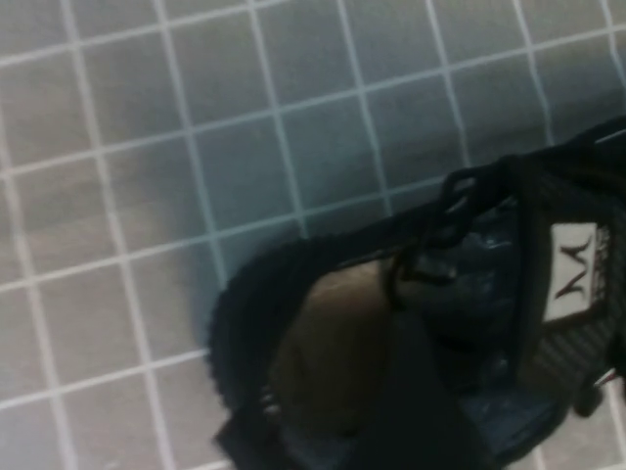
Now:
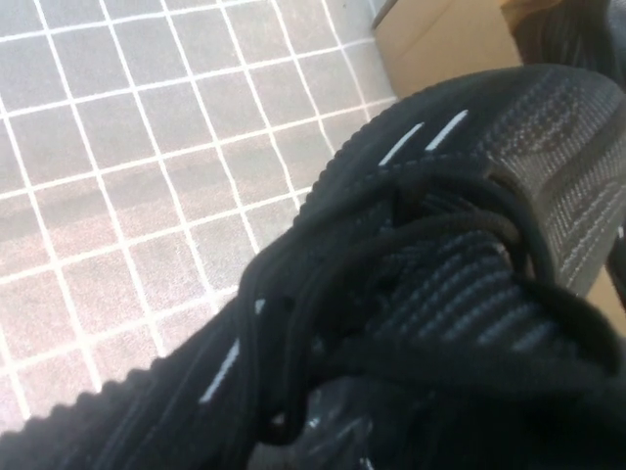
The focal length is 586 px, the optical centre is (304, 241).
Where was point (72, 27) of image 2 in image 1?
out of view
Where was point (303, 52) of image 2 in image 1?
out of view
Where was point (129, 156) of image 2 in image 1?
[321, 79]
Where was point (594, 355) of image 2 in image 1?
on the gripper
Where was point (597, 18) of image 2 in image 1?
out of view
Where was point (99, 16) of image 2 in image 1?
out of view
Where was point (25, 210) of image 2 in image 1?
[181, 153]
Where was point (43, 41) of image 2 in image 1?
out of view
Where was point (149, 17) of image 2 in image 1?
out of view
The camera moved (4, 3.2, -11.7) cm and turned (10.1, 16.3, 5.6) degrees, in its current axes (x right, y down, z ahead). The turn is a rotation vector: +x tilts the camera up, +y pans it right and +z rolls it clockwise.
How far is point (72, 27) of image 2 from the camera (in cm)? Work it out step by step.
Match in image 1: out of view, so can't triangulate
Depth ≈ 38.0 cm
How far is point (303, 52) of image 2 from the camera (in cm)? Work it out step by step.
Match in image 1: out of view, so can't triangulate
Depth ≈ 43.4 cm
